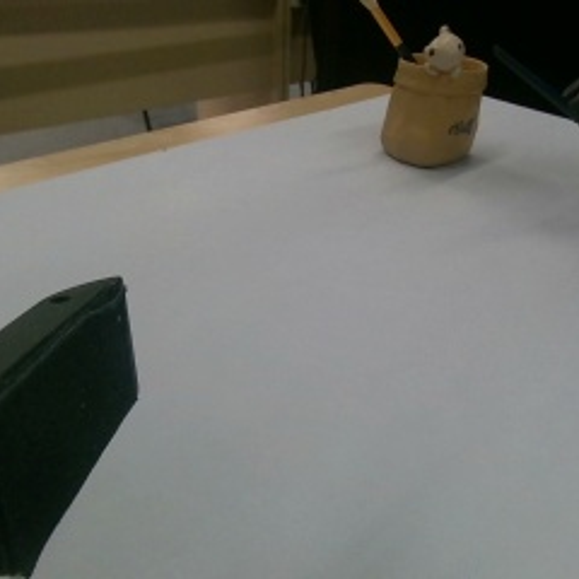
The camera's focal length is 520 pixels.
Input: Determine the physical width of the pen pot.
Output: Probably around 0.074 meters.
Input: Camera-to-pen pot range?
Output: About 0.413 meters.
